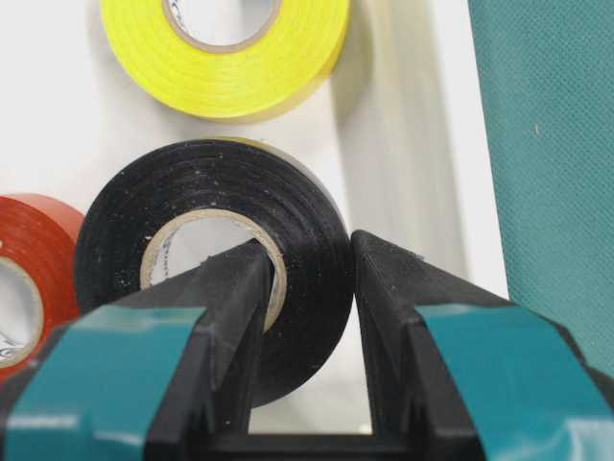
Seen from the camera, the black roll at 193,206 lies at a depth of 0.137 metres.
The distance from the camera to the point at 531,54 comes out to 0.187 metres.
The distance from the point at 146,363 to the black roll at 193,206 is 0.062 metres.
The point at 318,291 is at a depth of 0.141 metres.
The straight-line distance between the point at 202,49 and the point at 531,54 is 0.100 metres.
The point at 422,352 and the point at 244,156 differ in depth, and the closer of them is the point at 422,352.
